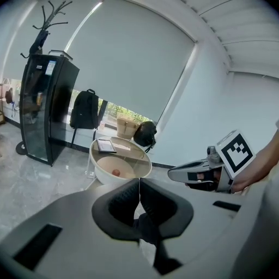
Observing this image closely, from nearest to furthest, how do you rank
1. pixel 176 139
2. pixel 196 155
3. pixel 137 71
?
pixel 137 71 < pixel 176 139 < pixel 196 155

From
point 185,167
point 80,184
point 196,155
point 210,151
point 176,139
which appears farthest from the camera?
point 196,155

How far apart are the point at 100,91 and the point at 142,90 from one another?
61.8 centimetres

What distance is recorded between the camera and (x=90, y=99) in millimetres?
905

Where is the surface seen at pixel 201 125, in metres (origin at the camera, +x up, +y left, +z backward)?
(0.270, -1.215, -1.388)

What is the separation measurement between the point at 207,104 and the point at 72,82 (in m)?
2.045

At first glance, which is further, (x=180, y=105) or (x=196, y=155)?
(x=196, y=155)

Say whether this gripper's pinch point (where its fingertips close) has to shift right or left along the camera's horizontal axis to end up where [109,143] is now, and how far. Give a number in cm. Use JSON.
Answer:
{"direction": "left", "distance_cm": 30.9}

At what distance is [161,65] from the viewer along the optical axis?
99.7cm

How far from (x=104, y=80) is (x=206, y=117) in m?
1.877

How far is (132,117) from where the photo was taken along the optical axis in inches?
56.84

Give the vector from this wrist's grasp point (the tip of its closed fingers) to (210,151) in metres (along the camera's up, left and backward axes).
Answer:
(0.022, -0.166, -0.056)

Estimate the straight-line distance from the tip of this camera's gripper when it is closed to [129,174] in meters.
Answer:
0.889

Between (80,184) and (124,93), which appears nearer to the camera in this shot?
(80,184)

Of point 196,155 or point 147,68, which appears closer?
point 147,68

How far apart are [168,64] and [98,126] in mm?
1460

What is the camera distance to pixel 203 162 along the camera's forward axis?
172 millimetres

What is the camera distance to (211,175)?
0.419ft

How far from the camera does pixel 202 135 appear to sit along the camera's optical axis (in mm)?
1523

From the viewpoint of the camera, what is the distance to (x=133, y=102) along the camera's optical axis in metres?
1.186

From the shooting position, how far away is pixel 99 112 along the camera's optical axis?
1149mm

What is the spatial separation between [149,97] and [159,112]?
13.28 inches

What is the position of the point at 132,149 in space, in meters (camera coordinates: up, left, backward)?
(-0.134, 0.090, -1.081)

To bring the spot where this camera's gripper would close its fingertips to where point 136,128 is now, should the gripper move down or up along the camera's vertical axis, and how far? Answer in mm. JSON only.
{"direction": "up", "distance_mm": 222}

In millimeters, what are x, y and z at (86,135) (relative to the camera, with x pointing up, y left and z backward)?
(62, 718, -1017)

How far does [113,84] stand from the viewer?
99.1 cm

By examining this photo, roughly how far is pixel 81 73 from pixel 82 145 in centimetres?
101.1
